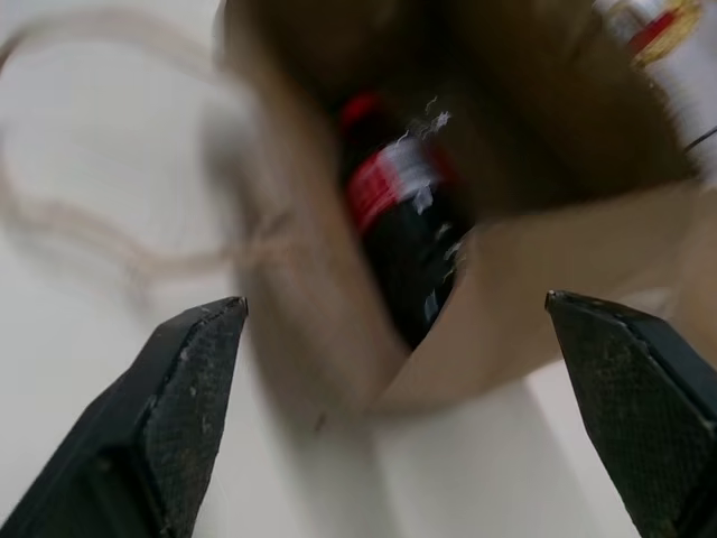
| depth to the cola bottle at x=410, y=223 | 19 cm |
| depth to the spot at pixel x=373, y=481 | 18 cm |
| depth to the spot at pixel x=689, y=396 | 6 cm |
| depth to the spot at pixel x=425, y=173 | 20 cm |
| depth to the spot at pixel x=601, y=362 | 8 cm |
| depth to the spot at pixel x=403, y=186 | 20 cm |
